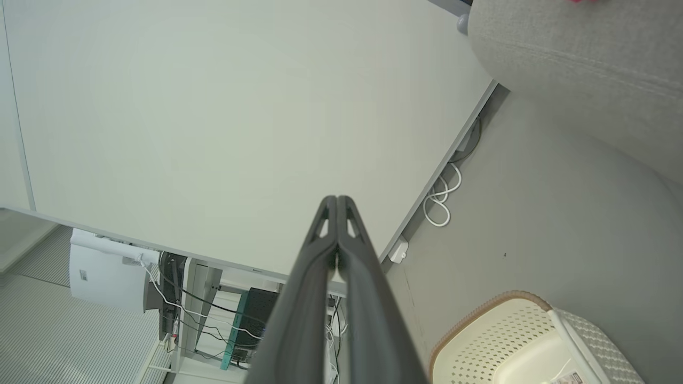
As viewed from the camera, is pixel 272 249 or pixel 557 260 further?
pixel 272 249

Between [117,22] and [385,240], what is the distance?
0.932 meters

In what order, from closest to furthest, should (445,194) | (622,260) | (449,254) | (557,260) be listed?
1. (622,260)
2. (557,260)
3. (449,254)
4. (445,194)

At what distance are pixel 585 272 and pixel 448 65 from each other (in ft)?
1.696

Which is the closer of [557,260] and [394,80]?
[557,260]

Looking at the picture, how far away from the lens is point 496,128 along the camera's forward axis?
70.9cm

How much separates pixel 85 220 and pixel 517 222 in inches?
48.99

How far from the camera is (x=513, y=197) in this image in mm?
598

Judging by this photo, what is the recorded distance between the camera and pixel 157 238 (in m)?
0.865

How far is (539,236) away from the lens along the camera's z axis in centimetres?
51.2

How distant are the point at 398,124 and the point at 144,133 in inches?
26.65

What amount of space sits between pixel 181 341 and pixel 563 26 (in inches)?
68.18

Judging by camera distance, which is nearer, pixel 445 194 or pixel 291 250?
pixel 445 194

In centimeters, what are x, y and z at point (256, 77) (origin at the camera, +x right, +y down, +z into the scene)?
(-20.0, -27.2, 62.5)

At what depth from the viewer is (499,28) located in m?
0.289

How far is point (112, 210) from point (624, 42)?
1.114m

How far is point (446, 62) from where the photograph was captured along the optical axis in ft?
2.075

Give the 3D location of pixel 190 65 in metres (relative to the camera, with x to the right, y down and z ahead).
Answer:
(-0.351, -0.293, 0.600)

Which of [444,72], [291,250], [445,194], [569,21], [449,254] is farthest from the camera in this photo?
[291,250]

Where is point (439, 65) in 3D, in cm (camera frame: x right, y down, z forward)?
(24.4, -30.8, 63.4)

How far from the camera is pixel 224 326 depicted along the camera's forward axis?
1.745 meters

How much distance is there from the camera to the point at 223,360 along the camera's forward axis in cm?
161.9

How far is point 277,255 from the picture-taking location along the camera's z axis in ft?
3.070
